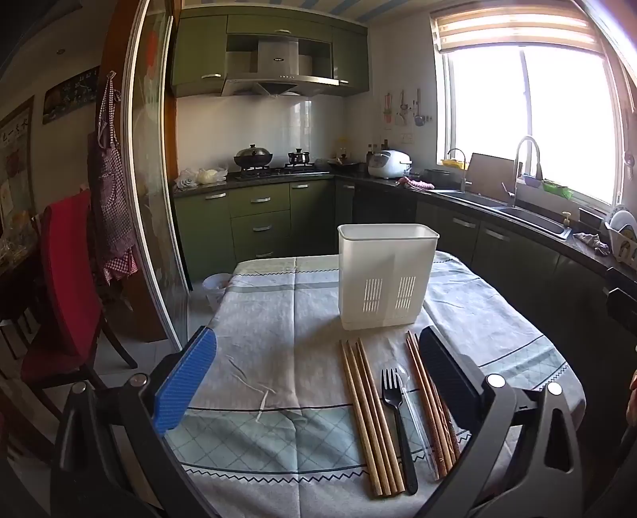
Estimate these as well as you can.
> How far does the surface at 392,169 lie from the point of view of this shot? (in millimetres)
1595 millimetres
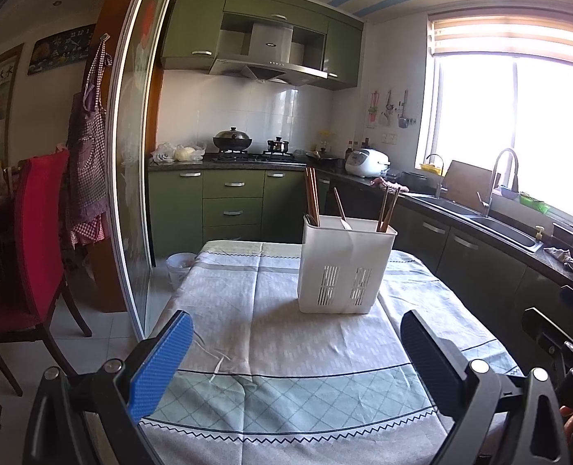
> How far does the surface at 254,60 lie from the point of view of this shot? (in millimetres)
1624 millimetres
